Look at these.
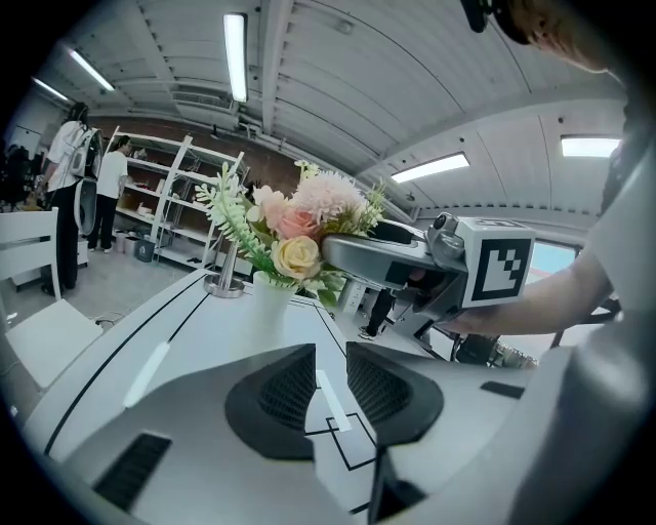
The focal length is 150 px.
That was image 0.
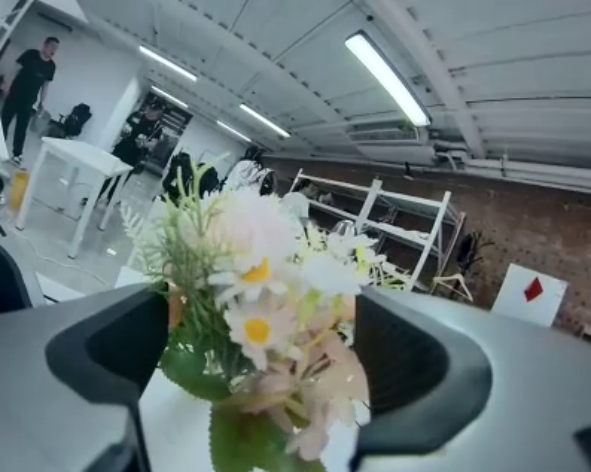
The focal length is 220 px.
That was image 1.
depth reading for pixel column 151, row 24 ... 6.9 ft
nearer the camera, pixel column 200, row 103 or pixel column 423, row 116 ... pixel column 423, row 116
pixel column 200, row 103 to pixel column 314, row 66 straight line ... 8.9 ft
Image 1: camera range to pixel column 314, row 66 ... 7.6 ft
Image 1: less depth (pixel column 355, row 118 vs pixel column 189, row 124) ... pixel column 355, row 118
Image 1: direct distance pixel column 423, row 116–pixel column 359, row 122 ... 4.6 ft
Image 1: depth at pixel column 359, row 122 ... 10.2 ft
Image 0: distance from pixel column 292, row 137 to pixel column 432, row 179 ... 8.7 ft
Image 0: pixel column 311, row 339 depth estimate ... 1.5 ft
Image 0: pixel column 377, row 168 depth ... 7.6 ft
